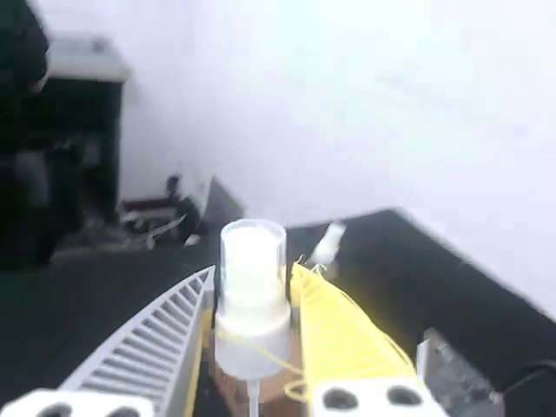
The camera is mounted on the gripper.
What distance is the spot at pixel (x=122, y=211) from the camera at? No need to be exact. Write numbers in words.
Answer: Two hundred five centimetres
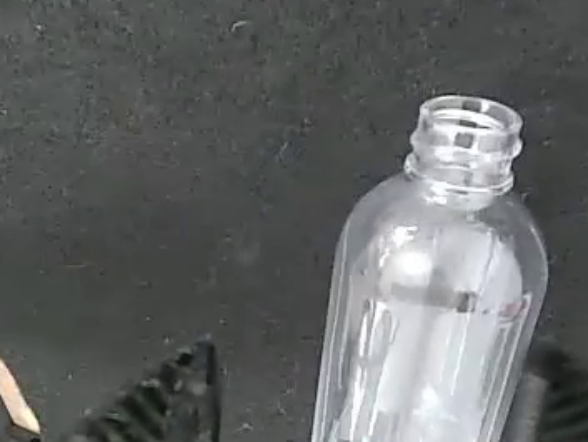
What distance is the spot at pixel (x=29, y=39) from the camera at? No need to be exact. Write numbers in words.
Answer: Seventeen centimetres
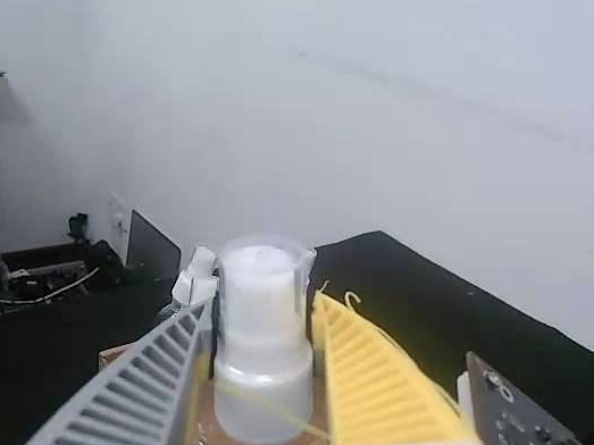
What distance is the spot at pixel (x=278, y=5) from the camera at? No need to be exact. Write numbers in words.
Answer: Seventy-nine centimetres
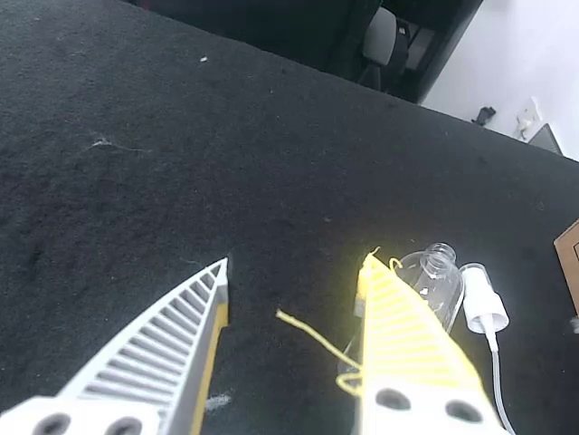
What distance is the spot at pixel (x=530, y=38) from the camera at? No need to be exact. Write numbers in words.
Answer: One hundred forty-seven centimetres
